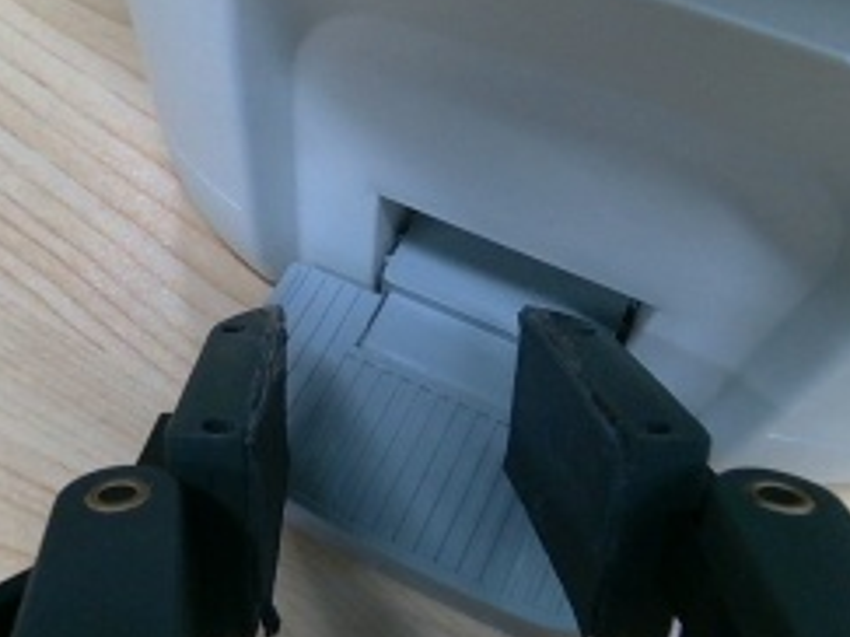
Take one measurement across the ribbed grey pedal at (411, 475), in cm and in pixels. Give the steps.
Actual span ≈ 2.5 cm
Edges: (352, 545), (477, 399)
Span in the image = sqrt((477 - 352)^2 + (545 - 399)^2) = 192 px
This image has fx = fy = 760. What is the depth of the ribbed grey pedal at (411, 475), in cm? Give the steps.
Depth = focal length * actual span / span in the image = 760 * 2.5 / 192 = 9.9 cm
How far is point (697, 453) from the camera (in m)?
0.069
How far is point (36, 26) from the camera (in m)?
0.179
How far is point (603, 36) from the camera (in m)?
0.069
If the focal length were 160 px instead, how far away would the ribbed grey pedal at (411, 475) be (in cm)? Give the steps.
Depth = focal length * actual span / span in the image = 160 * 2.5 / 192 = 2.1 cm
